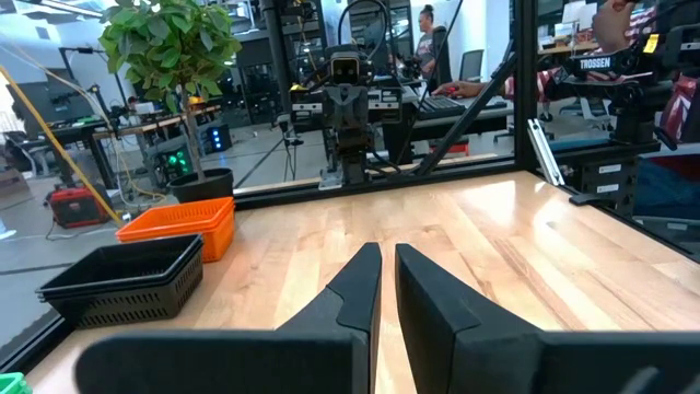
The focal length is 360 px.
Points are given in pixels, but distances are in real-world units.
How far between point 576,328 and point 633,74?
55.6cm

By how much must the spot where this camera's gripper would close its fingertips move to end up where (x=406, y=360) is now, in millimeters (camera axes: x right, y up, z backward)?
(38, -125, -207)

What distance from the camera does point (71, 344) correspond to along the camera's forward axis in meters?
0.407

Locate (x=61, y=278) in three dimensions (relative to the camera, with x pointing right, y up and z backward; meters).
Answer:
(-0.353, -0.095, -0.425)

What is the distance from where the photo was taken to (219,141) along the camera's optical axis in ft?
15.077

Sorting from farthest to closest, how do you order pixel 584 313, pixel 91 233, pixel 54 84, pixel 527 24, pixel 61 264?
pixel 54 84 → pixel 91 233 → pixel 61 264 → pixel 527 24 → pixel 584 313

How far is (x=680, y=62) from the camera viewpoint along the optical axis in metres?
0.542

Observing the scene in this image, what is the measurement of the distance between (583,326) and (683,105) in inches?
28.16

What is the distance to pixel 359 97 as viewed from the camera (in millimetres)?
559

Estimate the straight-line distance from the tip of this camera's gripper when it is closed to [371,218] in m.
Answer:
0.528

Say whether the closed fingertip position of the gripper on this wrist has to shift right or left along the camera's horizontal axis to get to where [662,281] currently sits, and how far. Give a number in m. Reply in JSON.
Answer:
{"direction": "right", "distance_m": 0.312}

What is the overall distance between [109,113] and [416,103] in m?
4.102

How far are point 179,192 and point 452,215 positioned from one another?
48.8 centimetres

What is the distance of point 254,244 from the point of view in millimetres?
601

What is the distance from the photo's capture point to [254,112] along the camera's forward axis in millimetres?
4405

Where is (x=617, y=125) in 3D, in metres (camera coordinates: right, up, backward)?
(0.598, 0.170, -0.792)

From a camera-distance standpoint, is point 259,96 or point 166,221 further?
point 259,96

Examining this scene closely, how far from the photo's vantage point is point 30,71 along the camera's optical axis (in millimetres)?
3584

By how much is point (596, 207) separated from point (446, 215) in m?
0.228

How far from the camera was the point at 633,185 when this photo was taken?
77.3cm

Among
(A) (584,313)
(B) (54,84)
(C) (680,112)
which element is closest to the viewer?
(A) (584,313)

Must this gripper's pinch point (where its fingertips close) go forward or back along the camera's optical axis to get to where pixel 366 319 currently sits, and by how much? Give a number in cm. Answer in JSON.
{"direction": "back", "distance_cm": 4.6}

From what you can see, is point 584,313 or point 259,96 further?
point 259,96

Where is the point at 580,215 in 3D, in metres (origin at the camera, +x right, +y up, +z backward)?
(0.343, -0.022, -0.530)

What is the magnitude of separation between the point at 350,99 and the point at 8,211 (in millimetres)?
4794

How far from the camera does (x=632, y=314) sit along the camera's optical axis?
0.329 m

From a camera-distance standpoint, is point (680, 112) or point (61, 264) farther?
point (61, 264)
